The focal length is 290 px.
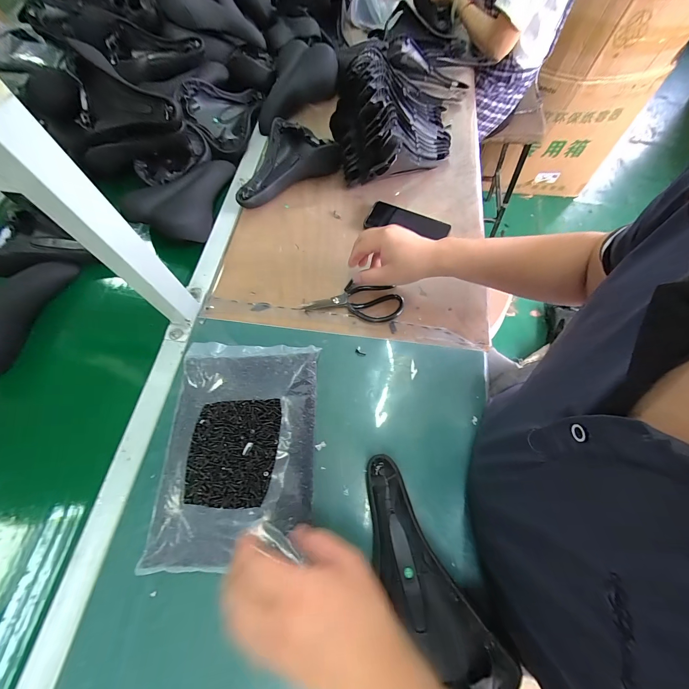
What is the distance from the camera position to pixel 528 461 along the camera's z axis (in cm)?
25.1

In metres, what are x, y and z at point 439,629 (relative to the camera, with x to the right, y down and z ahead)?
(0.106, 0.316, 0.327)

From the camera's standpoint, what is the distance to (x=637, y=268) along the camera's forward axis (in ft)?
0.735

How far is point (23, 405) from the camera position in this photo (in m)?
0.710

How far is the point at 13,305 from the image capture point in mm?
498

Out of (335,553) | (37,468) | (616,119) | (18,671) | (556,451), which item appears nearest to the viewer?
(556,451)

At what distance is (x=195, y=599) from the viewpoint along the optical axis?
0.367 meters

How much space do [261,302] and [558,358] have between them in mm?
448

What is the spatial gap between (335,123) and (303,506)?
743 millimetres

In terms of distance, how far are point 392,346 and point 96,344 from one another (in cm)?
79.4

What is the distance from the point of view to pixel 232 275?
22.08 inches

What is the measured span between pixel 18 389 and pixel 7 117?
2.478 feet

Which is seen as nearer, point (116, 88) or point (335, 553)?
point (335, 553)

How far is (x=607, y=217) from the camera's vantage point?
5.248 ft

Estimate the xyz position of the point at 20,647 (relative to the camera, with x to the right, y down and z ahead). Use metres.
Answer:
(-0.384, 0.359, 0.349)

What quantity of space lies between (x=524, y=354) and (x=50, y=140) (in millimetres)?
1462

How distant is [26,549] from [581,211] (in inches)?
91.89

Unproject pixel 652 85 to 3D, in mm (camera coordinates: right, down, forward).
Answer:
(1124, -946, 1076)

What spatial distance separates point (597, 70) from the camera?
0.998m

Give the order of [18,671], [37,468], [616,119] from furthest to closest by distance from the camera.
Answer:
[616,119]
[37,468]
[18,671]

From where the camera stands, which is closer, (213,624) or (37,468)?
(213,624)

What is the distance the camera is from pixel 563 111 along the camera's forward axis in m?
1.146

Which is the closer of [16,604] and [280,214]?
[16,604]
